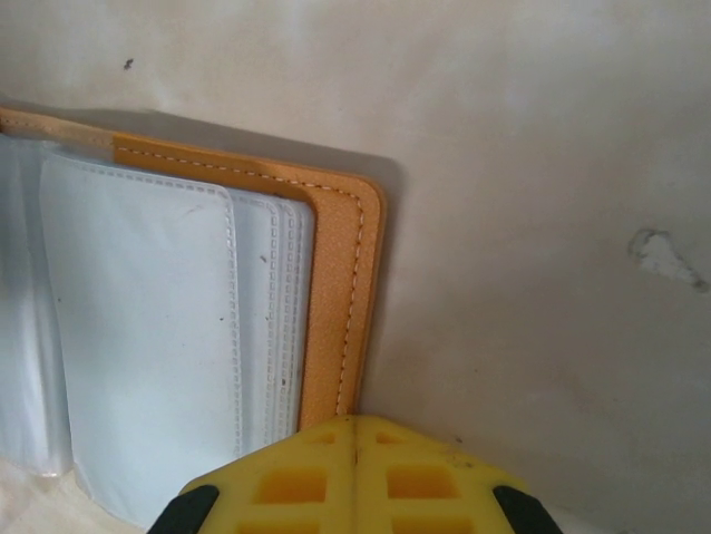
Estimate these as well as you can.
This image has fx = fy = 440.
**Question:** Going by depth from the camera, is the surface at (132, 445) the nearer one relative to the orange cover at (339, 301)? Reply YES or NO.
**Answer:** NO

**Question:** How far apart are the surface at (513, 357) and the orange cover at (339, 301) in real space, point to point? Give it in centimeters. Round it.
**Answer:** 3 centimeters

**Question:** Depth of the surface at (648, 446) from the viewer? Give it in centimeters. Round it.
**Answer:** 7 centimeters

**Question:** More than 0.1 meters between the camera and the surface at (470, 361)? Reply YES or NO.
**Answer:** NO

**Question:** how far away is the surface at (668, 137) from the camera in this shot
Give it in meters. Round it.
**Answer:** 0.06 meters

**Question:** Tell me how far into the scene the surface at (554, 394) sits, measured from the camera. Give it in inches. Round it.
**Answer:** 3 inches

